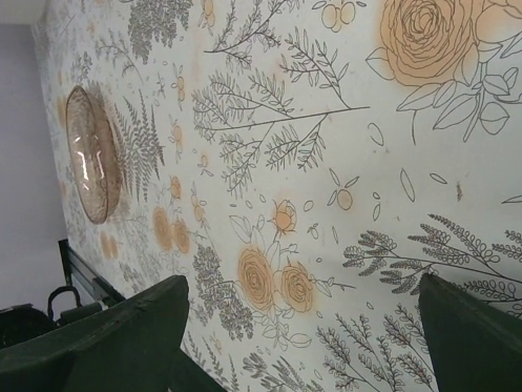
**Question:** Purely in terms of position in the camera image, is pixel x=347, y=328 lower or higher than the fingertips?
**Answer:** lower

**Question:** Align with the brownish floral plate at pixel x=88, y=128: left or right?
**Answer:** left

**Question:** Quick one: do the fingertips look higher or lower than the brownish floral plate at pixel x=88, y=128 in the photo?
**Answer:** lower

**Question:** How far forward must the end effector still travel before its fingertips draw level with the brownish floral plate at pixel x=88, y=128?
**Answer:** around 11.6 in

